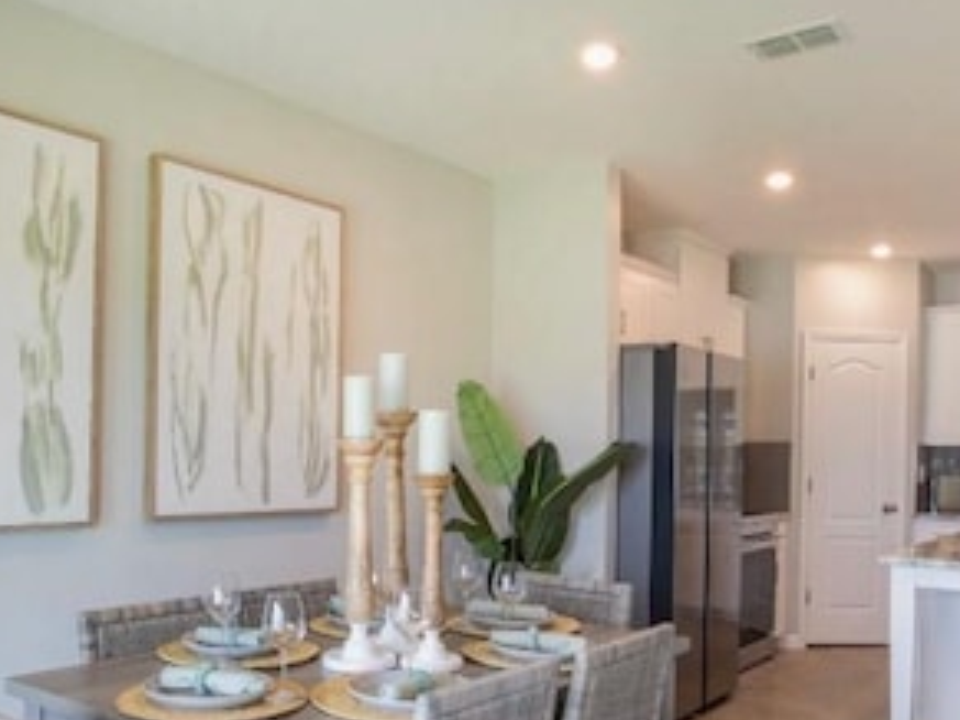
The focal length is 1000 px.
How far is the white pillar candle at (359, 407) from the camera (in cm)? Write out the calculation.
Endpoints: (358, 373), (357, 441)
True span ≈ 16.4 cm
Apparent span = √((358 − 357)² + (441 − 373)²) = 68 px
Distance from the camera = focal length × true span ÷ apparent span = 1000 × 16.4 ÷ 68 = 241.2 cm
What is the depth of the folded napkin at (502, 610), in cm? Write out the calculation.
Endpoints: (463, 608), (551, 615)
True span ≈ 25.1 cm
Apparent span = √((551 − 463)² + (615 − 608)²) = 88 px
Distance from the camera = focal length × true span ÷ apparent span = 1000 × 25.1 ÷ 88 = 285.2 cm
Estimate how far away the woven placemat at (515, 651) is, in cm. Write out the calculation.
Endpoints: (461, 648), (580, 646)
True span ≈ 29.6 cm
Apparent span = √((580 − 461)² + (648 − 646)²) = 119 px
Distance from the camera = focal length × true span ÷ apparent span = 1000 × 29.6 ÷ 119 = 248.7 cm
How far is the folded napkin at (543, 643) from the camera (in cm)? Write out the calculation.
Endpoints: (488, 640), (585, 643)
True span ≈ 24.5 cm
Apparent span = √((585 − 488)² + (643 − 640)²) = 97 px
Distance from the camera = focal length × true span ÷ apparent span = 1000 × 24.5 ÷ 97 = 252.6 cm
